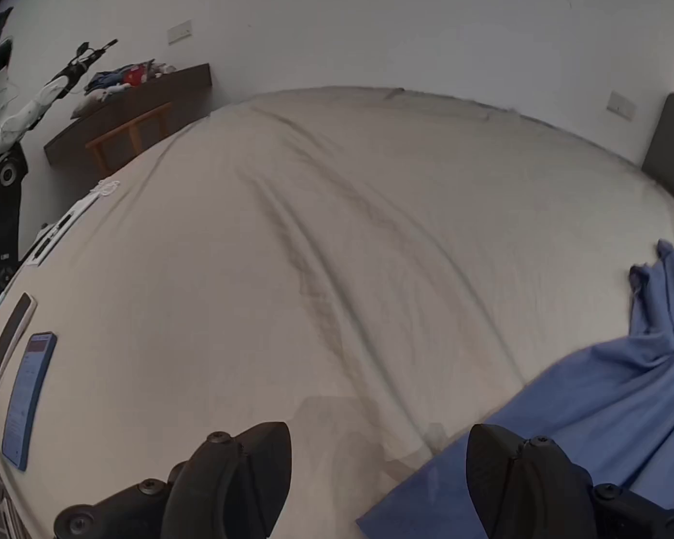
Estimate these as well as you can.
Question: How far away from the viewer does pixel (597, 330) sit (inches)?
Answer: 6.3 in

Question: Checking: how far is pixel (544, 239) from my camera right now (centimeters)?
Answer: 25.2 cm

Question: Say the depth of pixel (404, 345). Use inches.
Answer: 6.7 in

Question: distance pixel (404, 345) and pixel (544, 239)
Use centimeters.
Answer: 22.6 cm

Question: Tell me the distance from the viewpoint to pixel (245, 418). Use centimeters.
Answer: 14.3 cm

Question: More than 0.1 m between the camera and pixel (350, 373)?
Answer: yep

